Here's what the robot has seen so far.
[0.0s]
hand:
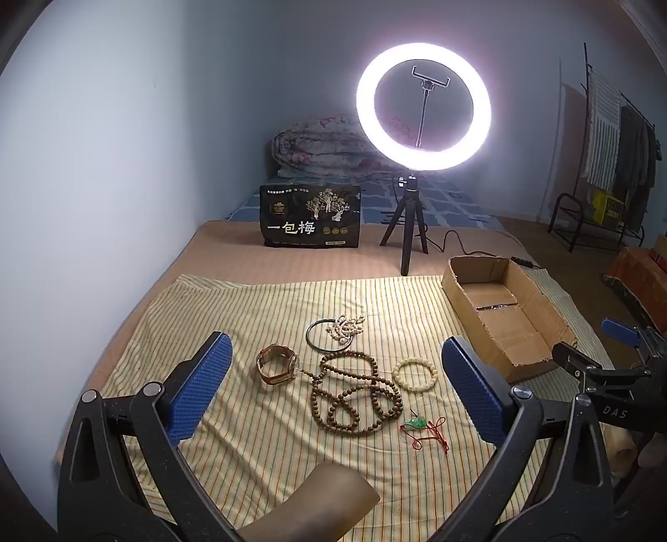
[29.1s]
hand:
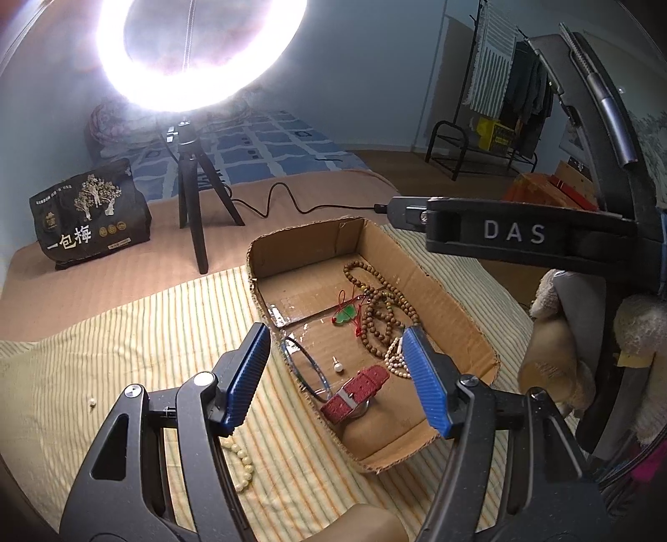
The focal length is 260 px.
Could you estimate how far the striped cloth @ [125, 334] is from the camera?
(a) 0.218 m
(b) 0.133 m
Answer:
(a)
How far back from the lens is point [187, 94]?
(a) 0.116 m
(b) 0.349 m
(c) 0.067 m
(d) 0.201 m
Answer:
(d)
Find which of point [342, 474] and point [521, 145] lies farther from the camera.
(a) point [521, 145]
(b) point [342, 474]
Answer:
(a)
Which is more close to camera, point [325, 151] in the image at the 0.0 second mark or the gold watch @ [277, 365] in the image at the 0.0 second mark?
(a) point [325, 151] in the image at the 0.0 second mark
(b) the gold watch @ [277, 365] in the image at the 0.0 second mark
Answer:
(b)
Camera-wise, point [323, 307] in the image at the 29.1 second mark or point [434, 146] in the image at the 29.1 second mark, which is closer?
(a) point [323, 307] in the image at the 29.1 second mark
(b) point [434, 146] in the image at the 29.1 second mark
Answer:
(a)
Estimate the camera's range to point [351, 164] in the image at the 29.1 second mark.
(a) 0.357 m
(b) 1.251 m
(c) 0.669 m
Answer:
(c)
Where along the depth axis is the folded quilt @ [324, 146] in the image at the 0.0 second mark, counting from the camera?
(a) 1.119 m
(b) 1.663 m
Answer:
(a)
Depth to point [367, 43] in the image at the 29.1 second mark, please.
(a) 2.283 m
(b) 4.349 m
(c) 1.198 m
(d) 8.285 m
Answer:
(c)
